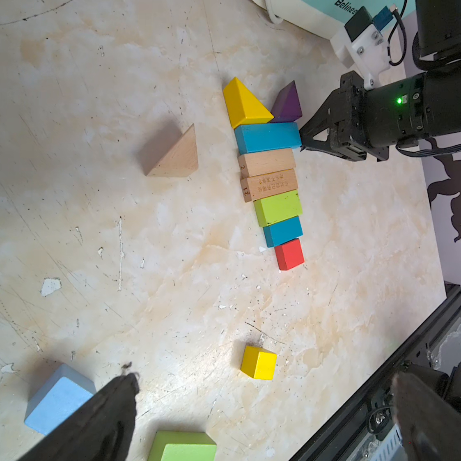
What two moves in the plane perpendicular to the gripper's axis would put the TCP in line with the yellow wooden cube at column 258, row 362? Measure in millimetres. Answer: left by 1, down by 146
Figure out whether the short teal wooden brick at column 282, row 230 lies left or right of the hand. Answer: right
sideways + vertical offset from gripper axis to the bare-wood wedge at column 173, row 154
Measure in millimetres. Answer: left by 75, up by 39
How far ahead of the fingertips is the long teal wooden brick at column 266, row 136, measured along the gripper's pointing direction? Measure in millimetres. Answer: 273
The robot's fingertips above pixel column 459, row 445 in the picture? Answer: Yep
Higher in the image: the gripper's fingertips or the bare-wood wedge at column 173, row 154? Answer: The bare-wood wedge at column 173, row 154
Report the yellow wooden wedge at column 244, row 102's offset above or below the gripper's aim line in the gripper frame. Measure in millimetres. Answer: up by 75
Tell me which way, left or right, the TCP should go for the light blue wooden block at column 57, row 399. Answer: left
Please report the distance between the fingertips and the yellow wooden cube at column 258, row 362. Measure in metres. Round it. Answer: 0.20
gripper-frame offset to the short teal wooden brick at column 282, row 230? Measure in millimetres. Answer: right by 28, down by 55, forward by 233
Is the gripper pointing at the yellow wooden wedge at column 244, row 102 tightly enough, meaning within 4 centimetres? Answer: Nope
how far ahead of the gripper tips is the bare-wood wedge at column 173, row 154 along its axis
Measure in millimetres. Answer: 183
